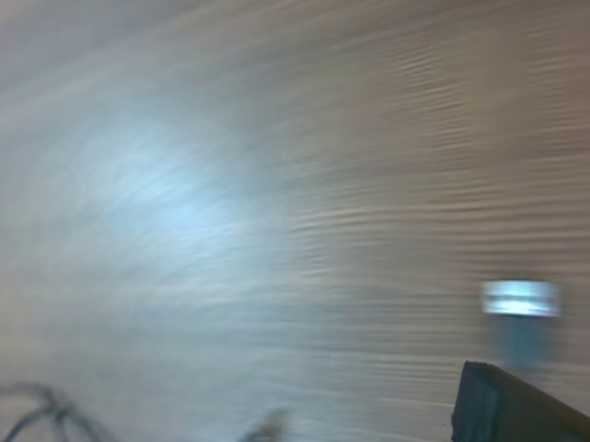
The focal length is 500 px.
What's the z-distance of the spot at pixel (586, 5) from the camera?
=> Looks like 18.4 centimeters.
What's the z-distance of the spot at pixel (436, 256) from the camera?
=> Looks like 20.7 centimeters.
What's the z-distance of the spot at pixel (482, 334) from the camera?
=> Looks like 20.1 centimeters.
